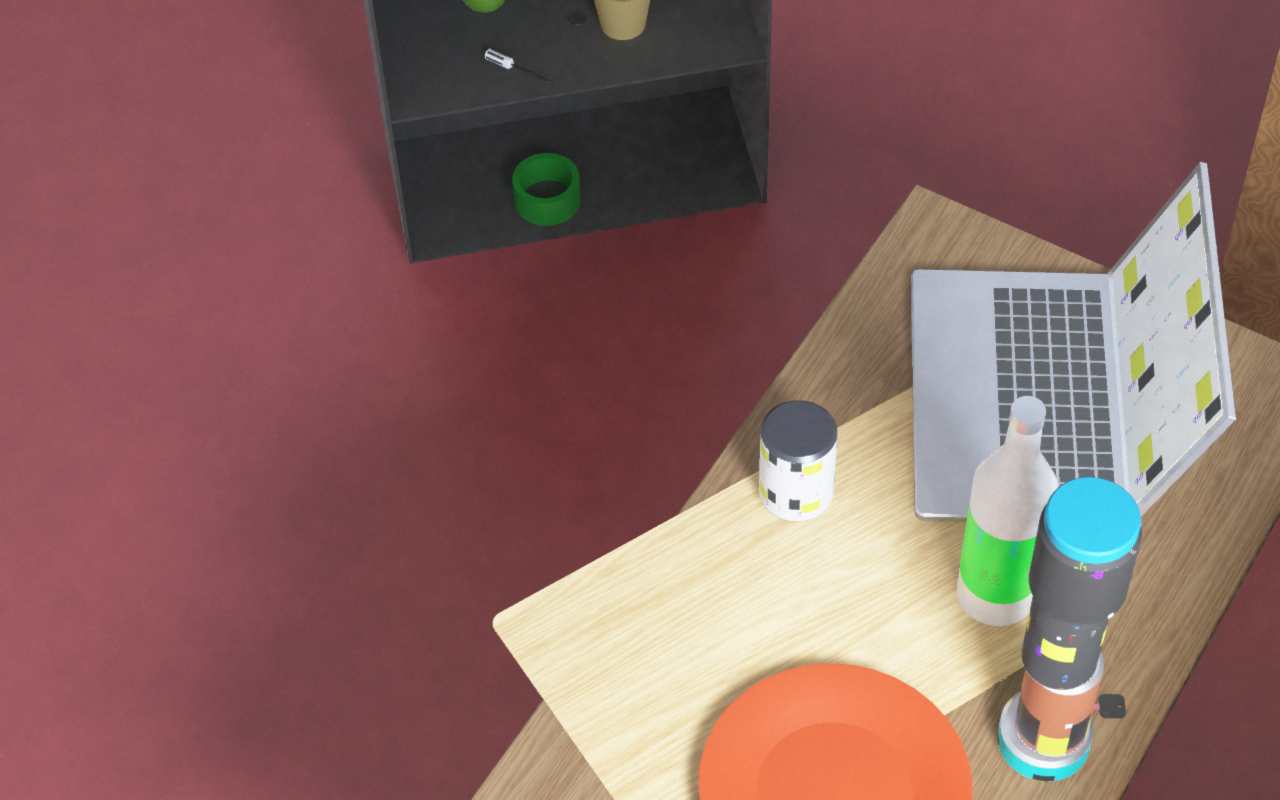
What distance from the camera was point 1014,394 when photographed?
8.177ft

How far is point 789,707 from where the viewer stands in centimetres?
228.8

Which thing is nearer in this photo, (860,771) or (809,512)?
(860,771)

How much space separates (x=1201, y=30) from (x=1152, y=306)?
1372 mm

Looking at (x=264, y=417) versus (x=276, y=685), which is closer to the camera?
(x=276, y=685)

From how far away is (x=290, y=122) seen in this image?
3.640m

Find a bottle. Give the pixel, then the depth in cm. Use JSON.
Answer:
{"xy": [1005, 521], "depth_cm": 220.3}

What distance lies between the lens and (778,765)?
226.0cm

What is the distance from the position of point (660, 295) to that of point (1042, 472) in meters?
1.308

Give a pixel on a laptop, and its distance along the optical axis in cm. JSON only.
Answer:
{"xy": [1082, 357], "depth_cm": 251.7}

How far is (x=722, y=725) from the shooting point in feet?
7.438

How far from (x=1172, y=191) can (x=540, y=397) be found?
0.966 metres

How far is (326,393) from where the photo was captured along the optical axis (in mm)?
3344

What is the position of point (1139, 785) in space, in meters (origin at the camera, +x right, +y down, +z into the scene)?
(0.605, 0.467, 2.967)

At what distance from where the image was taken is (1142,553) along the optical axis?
239.3 centimetres

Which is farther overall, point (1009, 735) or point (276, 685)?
point (276, 685)

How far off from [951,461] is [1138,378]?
0.673 ft

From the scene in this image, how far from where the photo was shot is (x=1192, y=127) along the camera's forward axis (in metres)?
3.591

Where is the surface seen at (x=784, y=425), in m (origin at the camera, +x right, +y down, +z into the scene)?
(0.139, 0.025, 2.356)
